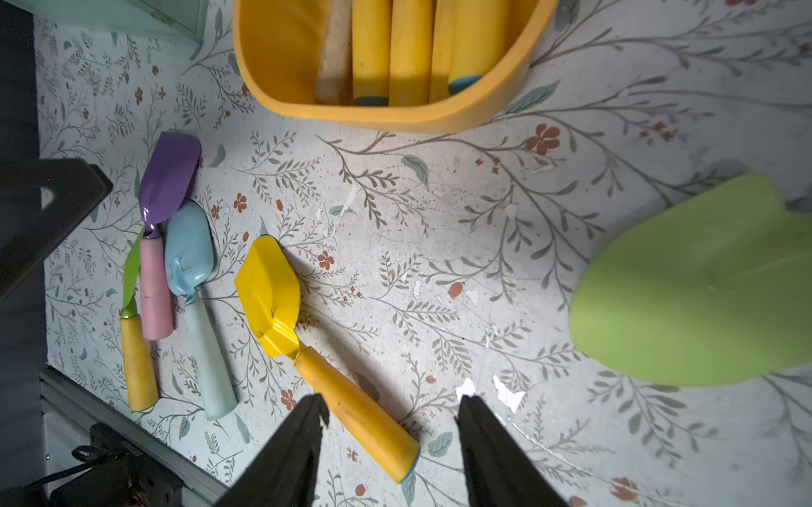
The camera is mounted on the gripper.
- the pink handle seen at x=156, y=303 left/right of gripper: left
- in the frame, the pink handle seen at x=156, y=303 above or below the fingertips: above
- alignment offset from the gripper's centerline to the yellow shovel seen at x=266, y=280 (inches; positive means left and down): [3.9, 1.2]
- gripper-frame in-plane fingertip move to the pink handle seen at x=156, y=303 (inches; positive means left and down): [9.7, 3.6]
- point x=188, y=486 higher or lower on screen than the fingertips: lower
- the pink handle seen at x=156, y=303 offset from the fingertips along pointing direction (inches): 6.9
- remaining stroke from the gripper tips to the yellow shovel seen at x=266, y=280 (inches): 4.7
